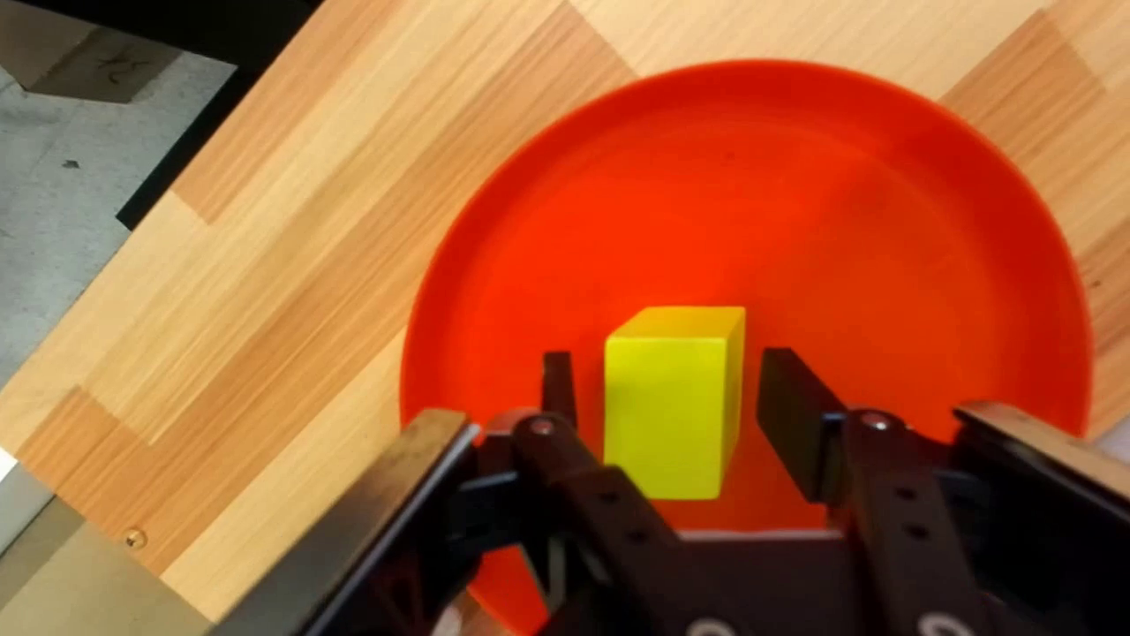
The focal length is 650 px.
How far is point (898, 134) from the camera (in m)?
0.168
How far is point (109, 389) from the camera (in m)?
0.205
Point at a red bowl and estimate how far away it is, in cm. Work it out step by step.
Position in the image: (778, 193)
Edges: (423, 279), (1087, 311)
Apparent size = √((1087 - 423)² + (311 - 279)²) = 665 px
True size ≈ 17.2 cm
Distance from the camera = focal length · true size / apparent size = 650 · 17.2 / 665 = 16.8 cm
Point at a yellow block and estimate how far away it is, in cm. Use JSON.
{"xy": [666, 415], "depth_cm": 15.3}
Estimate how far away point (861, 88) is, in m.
0.160
